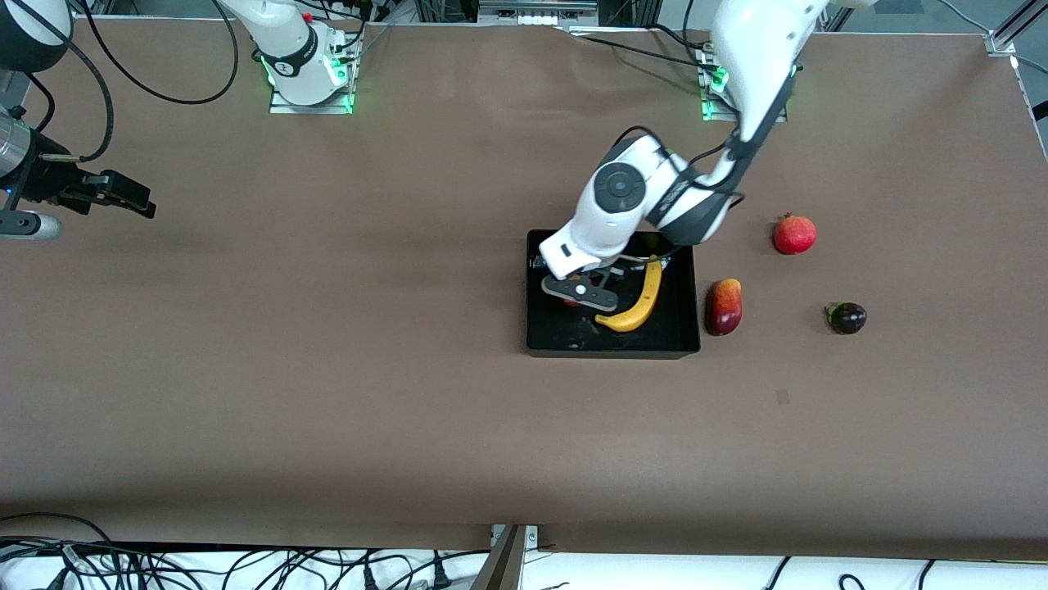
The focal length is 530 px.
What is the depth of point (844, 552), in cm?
95.8
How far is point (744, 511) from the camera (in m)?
0.980
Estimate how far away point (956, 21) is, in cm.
237.2
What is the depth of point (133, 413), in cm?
103.4
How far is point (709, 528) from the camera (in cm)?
97.0
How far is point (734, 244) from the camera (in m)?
1.149
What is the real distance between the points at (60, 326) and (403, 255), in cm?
70.9
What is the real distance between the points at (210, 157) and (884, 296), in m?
1.507
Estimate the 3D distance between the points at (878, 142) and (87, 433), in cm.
178.3
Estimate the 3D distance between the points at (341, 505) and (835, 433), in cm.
94.2
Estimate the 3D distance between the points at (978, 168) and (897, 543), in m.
0.857
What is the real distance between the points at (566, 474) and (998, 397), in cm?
86.0
